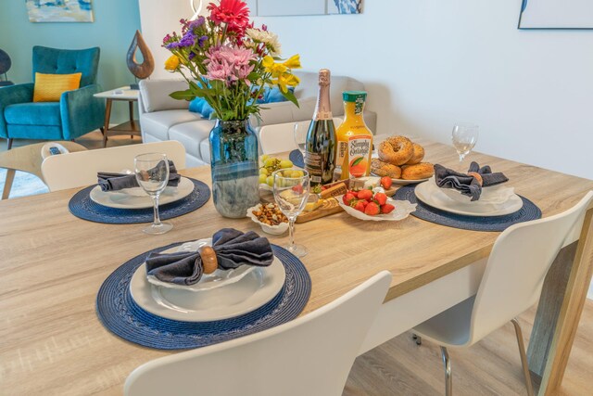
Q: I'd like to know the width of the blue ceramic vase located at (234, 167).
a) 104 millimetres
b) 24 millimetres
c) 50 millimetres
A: a
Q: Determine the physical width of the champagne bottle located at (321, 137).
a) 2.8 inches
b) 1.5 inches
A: a
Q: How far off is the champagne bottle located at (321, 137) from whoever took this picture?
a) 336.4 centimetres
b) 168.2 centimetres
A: b
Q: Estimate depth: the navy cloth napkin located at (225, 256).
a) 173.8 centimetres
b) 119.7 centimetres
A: b
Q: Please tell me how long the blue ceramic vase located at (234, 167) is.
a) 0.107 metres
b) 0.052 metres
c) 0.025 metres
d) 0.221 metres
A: d
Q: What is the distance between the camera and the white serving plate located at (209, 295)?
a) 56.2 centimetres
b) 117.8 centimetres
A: b
